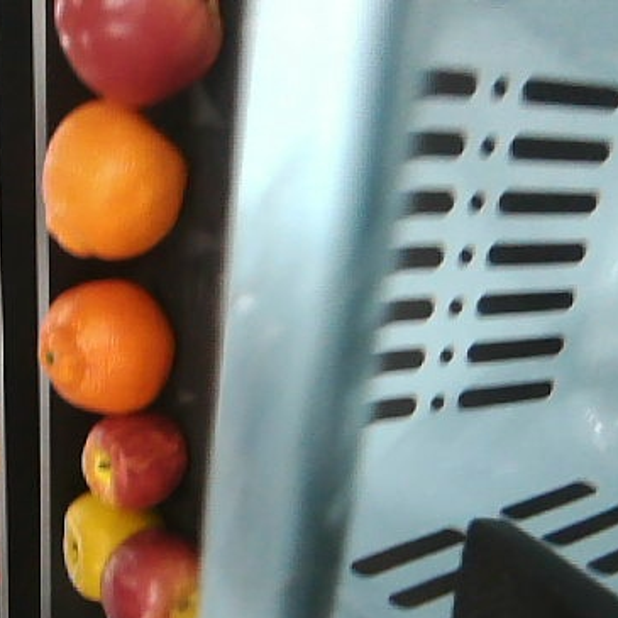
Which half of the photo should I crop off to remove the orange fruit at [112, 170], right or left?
Left.
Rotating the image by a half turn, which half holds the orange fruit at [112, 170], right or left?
Right.
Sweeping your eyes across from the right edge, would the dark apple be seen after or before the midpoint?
After.
